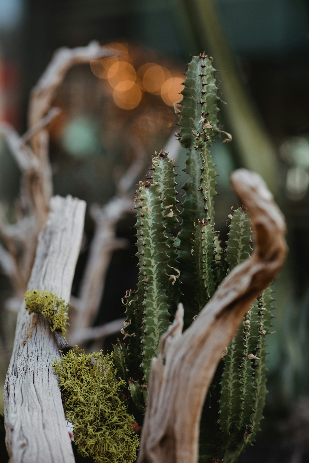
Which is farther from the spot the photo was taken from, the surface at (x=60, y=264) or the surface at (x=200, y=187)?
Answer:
surface at (x=60, y=264)
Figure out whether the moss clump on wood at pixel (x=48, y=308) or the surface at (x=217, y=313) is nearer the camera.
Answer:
surface at (x=217, y=313)
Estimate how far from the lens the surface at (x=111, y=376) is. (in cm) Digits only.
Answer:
38.9
